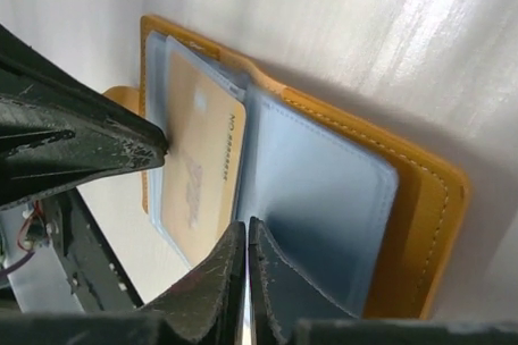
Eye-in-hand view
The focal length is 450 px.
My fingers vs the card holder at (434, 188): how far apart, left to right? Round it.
Just about 4 cm right.
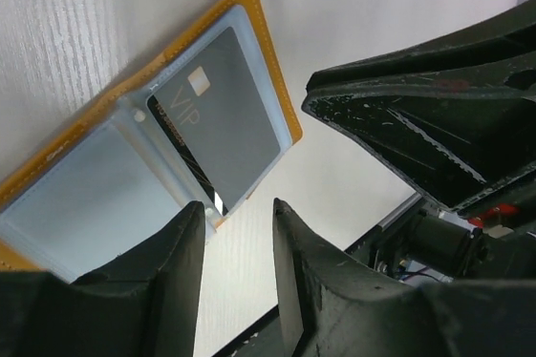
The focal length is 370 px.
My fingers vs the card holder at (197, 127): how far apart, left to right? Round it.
Just about 2 cm left.
